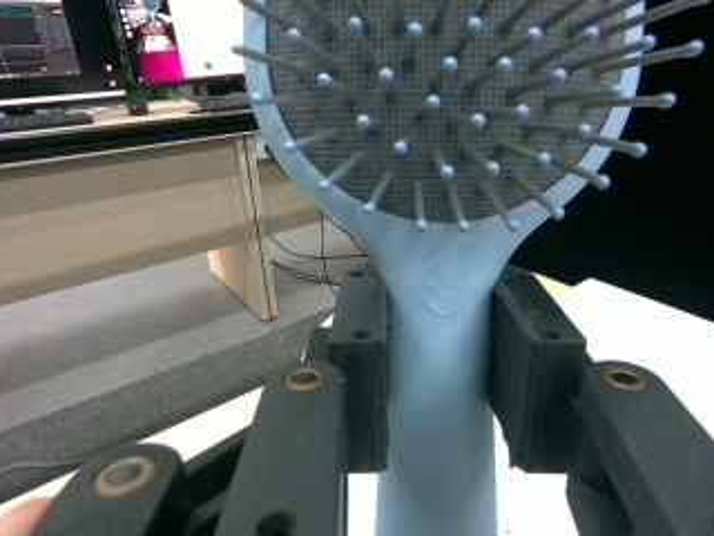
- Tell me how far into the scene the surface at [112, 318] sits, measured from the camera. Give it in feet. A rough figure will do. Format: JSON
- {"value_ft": 6}
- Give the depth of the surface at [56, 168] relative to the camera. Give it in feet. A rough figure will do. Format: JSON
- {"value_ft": 4}
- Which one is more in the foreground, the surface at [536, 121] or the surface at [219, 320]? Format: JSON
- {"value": "surface at [536, 121]"}
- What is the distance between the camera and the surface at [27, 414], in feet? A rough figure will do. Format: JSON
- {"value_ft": 5}
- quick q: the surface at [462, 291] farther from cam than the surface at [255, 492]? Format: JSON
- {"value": true}
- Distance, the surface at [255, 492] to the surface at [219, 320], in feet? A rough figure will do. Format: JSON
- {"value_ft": 6}
